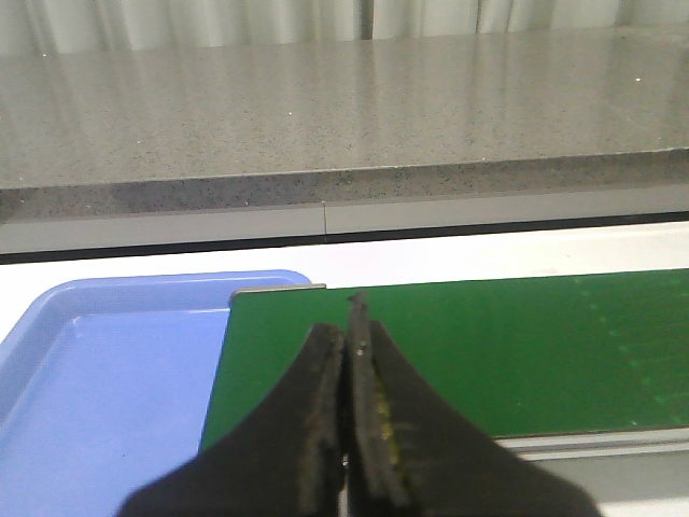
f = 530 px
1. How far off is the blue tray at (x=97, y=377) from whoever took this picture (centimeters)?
45.2 cm
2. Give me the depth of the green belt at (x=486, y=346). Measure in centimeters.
37.1 cm
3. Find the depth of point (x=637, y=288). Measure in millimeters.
414 mm
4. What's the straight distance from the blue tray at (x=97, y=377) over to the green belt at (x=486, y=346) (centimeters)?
32.3 cm
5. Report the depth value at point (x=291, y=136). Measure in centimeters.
65.7 cm
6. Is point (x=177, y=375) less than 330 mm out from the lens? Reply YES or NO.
NO
